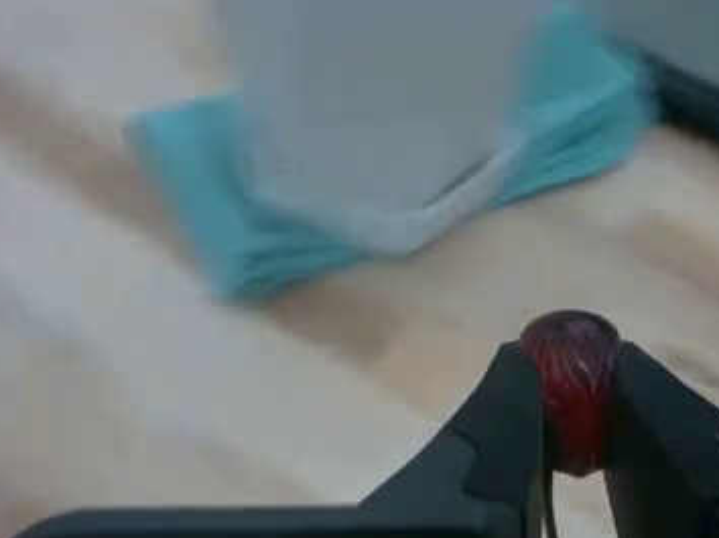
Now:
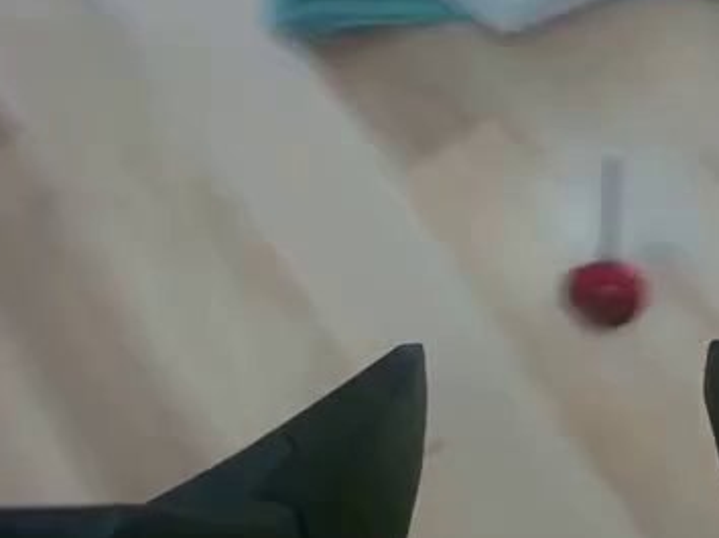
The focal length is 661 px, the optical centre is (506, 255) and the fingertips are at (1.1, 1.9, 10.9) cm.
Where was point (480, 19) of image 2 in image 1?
[385, 249]
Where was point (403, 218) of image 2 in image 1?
[379, 405]
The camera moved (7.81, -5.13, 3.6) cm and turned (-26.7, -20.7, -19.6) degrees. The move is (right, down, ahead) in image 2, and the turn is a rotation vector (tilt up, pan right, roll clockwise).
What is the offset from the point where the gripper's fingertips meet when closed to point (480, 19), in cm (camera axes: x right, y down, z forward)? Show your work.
In image 1: (385, 249)
Lens distortion: small
Without the rotation = (385, 249) rotated by (26.7, 20.7, 19.6) degrees = (696, -86)
Disparity in x = 696 - 480 = 216 px
Pixels from centre = 696 - 506 = 190 px
Depth = (focal length * move right - pixels from centre * move ahead) / disparity = (661 * 7.81 - 190 * 3.6) / 216 = (5162.41 - 684) / 216 = 4478.41 / 216 = 20.7 cm
Right of the camera = (x - centre x) * depth / focal length = (480 - 506) * 20.7 / 661 = -0.8 cm
Down from the camera = (y - centre y) * depth / focal length = (19 - 255) * 20.7 / 661 = -7.4 cm
Offset = (right, down, depth) - fingertips = (-0.8, -7.4, 20.7) - (1.1, 1.9, 10.9) = (-1.9, -9.3, 9.8) cm
If I closed now, would that point be between the fingertips? no
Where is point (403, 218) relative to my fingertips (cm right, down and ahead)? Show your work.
In image 1: (379, 405)
Lens distortion: small
Without the rotation = (379, 405) rotated by (26.7, 20.7, 19.6) degrees = (631, 84)
Disparity in x = 631 - 403 = 228 px
Pixels from centre = 631 - 506 = 125 px
Depth = (focal length * move right - pixels from centre * move ahead) / disparity = (661 * 7.81 - 125 * 3.6) / 228 = (5162.41 - 450) / 228 = 4712.41 / 228 = 20.7 cm
Right of the camera = (x - centre x) * depth / focal length = (403 - 506) * 20.7 / 661 = -3.2 cm
Down from the camera = (y - centre y) * depth / focal length = (218 - 255) * 20.7 / 661 = -1.2 cm
Offset = (right, down, depth) - fingertips = (-3.2, -1.2, 20.7) - (1.1, 1.9, 10.9) = (-4.3, -3.1, 9.8) cm
If I closed now, would that point be between the fingertips? no
